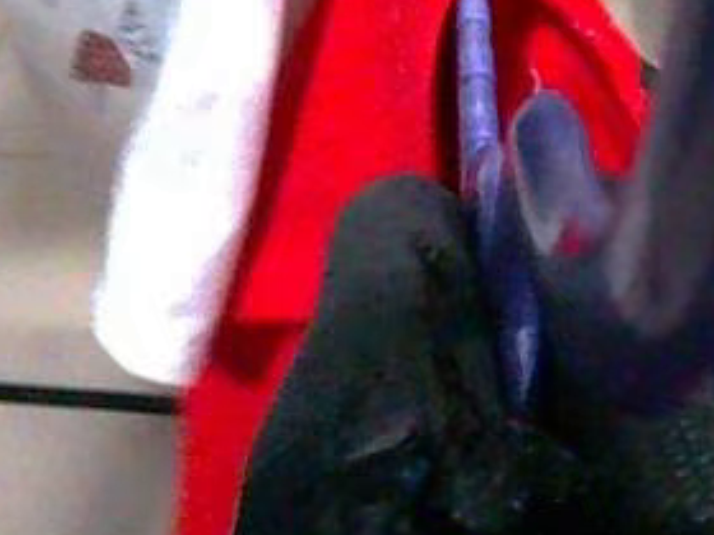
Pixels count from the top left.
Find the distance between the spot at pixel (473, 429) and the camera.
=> Approximately 6 centimeters
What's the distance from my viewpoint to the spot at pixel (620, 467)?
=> Approximately 6 centimeters
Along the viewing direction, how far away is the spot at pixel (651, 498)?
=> Approximately 6 centimeters
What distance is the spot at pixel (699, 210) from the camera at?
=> Approximately 6 centimeters
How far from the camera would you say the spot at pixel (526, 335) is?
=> Approximately 7 centimeters
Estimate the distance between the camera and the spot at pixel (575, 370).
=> Approximately 7 centimeters
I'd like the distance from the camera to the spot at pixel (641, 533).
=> Approximately 6 centimeters
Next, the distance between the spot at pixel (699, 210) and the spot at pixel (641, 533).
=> Approximately 2 centimeters
